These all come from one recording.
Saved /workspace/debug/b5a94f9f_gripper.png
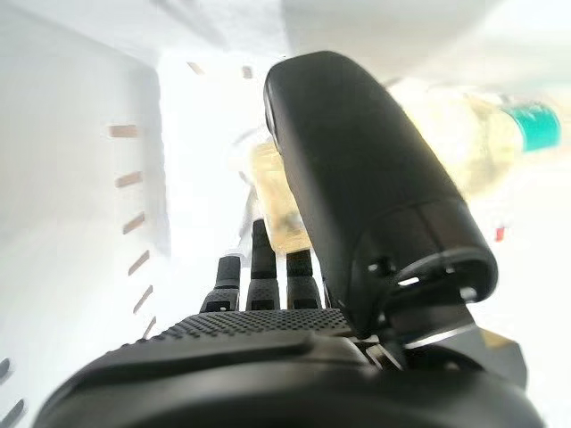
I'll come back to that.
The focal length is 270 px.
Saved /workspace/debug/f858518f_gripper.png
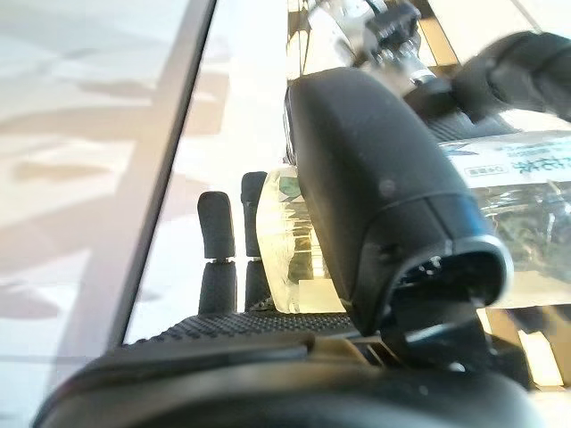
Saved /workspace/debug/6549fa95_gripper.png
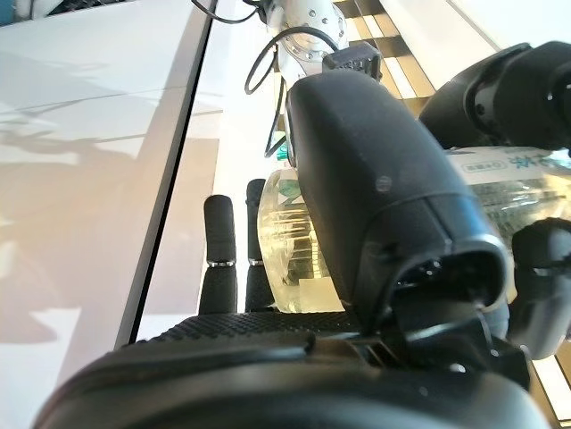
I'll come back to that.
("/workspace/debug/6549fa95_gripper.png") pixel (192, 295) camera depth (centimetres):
21.3
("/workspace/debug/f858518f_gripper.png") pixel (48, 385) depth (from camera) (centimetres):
21.3
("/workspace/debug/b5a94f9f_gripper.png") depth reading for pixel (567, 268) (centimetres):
20.3
